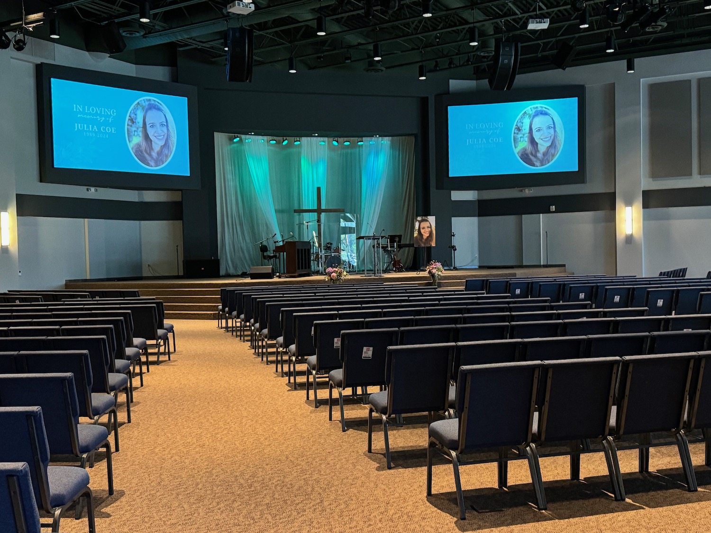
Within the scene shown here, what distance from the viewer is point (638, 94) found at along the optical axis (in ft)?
59.2

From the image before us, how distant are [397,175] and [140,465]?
56.1 feet

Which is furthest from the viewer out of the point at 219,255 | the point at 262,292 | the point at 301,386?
the point at 219,255

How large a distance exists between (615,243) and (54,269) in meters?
15.0

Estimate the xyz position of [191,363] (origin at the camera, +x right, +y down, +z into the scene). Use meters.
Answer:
(-1.97, 1.16, 7.70)

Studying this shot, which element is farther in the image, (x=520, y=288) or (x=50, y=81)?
(x=50, y=81)

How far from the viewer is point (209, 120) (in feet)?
58.1

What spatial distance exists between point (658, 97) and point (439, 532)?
18.3m

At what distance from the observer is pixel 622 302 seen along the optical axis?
8.20 m

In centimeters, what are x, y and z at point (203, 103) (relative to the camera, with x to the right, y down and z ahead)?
(-416, -448, 1759)

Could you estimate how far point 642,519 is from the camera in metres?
2.88

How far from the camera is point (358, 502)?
316 cm

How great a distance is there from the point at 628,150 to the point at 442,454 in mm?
16652

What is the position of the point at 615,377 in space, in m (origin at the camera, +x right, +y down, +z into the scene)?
(1.24, 0.53, 3.06)

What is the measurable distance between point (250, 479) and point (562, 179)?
1655 centimetres

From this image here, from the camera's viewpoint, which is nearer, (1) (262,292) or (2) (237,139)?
(1) (262,292)

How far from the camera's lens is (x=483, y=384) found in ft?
9.62

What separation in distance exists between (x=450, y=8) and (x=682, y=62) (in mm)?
7483

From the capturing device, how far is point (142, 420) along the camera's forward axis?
5.02m

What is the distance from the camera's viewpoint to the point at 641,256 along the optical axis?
18.0m

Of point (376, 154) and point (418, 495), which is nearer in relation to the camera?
point (418, 495)

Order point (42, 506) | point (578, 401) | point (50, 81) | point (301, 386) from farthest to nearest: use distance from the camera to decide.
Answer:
point (50, 81), point (301, 386), point (578, 401), point (42, 506)

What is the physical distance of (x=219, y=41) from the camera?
55.6 ft
